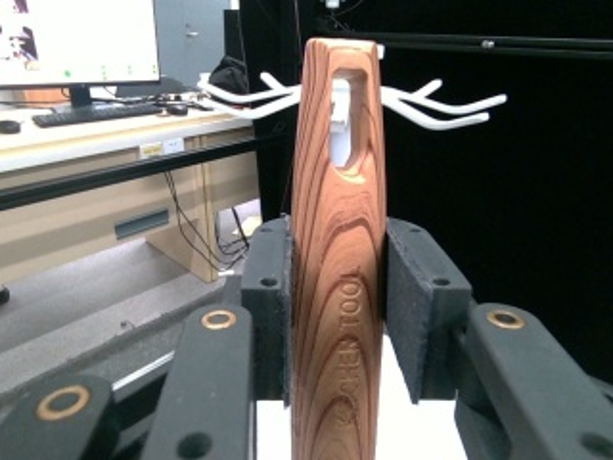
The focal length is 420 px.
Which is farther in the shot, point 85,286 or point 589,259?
point 85,286

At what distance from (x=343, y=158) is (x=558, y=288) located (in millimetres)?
1225

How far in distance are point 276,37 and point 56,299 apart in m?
1.394

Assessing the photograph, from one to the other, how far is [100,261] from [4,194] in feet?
3.894

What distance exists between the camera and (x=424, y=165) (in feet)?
4.123

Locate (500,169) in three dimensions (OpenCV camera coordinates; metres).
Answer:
(0.514, -0.160, 1.114)

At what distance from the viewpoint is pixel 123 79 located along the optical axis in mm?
1642

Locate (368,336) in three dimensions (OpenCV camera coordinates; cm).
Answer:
(1.5, 2.6, 10.0)

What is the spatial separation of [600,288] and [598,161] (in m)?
0.318

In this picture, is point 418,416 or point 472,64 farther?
point 472,64

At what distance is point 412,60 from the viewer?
3.820 ft

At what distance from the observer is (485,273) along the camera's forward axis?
1.239m

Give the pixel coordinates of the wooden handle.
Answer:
[338, 259]

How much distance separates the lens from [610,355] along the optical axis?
108.4 centimetres

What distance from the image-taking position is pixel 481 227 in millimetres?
1200

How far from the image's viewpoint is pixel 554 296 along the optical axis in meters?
1.129

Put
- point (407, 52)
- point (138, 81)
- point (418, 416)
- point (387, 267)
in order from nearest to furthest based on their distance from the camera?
point (387, 267), point (418, 416), point (407, 52), point (138, 81)

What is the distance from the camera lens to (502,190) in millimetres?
1126
